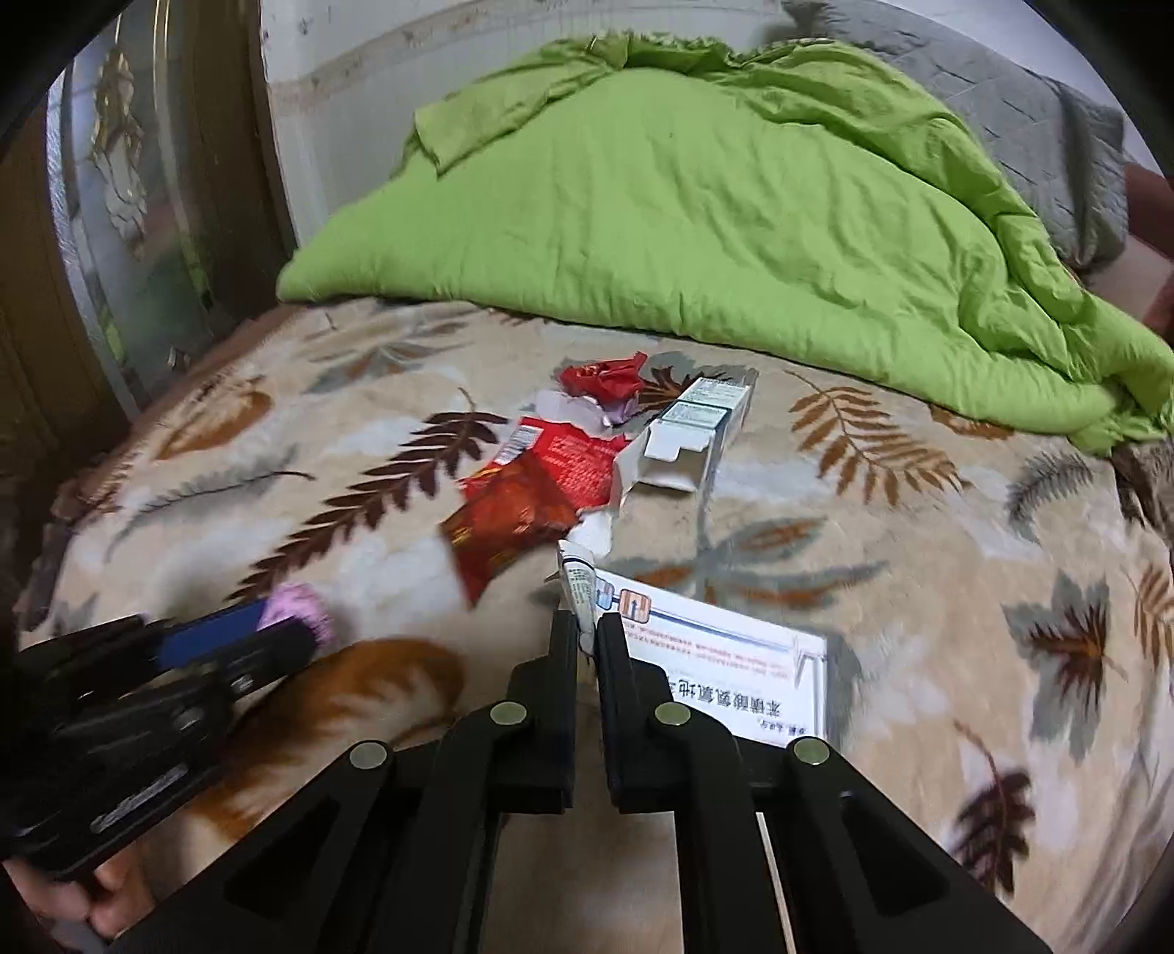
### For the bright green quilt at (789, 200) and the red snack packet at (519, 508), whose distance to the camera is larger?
Farther: the bright green quilt

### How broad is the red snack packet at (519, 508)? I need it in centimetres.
About 3.6 centimetres across.

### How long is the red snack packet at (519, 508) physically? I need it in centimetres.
That's around 5.7 centimetres.

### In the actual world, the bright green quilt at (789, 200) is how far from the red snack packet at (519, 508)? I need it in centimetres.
It comes to 44.5 centimetres.

